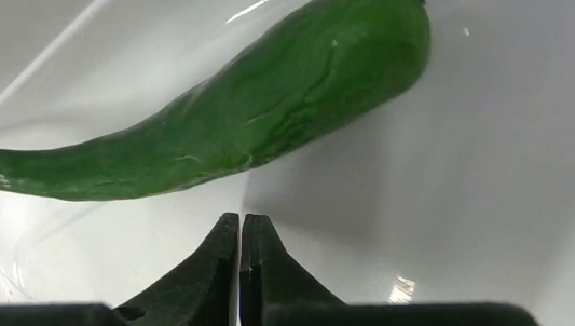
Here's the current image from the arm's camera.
The estimated depth of the spot at <26, 60> from the camera is 181 millimetres.
The actual distance between the spot at <409, 162> and the spot at <313, 207> is close to 34 millimetres.
Of the spot at <368, 252> and the spot at <546, 167>, the more distant from the viewpoint is the spot at <368, 252>.
Checking the spot at <213, 184> against the spot at <409, 162>, the one with less depth is the spot at <409, 162>.
The camera sees the spot at <570, 193> at a depth of 120 millimetres.
The camera sees the spot at <313, 207> at a depth of 150 millimetres.
The straight-line distance between the spot at <570, 193> and the spot at <213, 184> is 106 millimetres.
